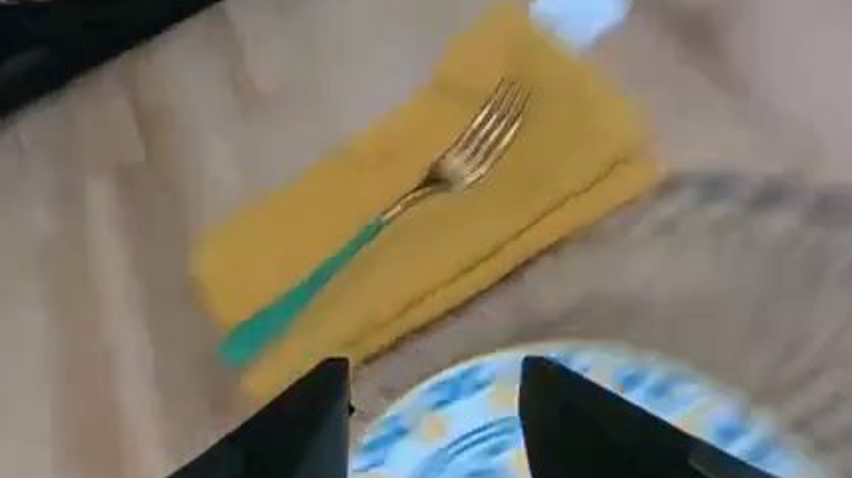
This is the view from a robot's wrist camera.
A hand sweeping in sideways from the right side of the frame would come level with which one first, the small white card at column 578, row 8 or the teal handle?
the small white card
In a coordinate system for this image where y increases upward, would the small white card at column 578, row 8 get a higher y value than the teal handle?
yes
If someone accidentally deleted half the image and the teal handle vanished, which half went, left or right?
left
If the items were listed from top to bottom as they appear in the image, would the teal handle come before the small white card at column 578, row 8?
no
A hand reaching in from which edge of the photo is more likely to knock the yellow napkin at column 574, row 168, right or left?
right
